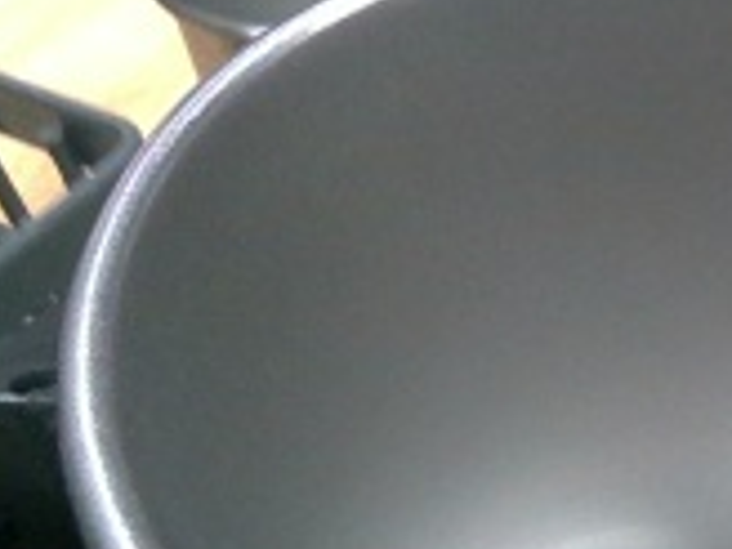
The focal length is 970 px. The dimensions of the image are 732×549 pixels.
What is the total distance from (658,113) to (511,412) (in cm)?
3.5

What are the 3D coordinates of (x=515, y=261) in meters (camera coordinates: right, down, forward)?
(0.015, -0.001, 0.097)

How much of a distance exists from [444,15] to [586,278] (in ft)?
0.10

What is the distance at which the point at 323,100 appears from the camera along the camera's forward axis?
0.270 ft

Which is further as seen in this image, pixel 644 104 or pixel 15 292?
pixel 15 292

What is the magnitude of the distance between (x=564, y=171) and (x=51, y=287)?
0.06 m

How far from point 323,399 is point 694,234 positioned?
0.133 feet

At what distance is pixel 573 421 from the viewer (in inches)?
4.16

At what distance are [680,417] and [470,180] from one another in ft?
0.12

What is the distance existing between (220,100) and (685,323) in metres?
0.05

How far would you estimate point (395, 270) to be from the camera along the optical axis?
0.09 m

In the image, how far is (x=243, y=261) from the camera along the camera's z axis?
0.259 feet

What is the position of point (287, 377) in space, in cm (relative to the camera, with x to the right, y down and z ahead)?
(-0.6, 0.8, 8.4)

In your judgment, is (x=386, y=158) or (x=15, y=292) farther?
(x=15, y=292)

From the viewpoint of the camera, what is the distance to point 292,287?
3.29 inches

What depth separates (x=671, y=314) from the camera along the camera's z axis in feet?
0.33

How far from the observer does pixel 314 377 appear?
0.09m

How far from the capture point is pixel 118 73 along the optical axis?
1.050ft

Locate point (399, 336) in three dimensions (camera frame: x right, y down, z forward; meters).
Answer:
(0.004, 0.006, 0.094)

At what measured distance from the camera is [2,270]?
11.1cm
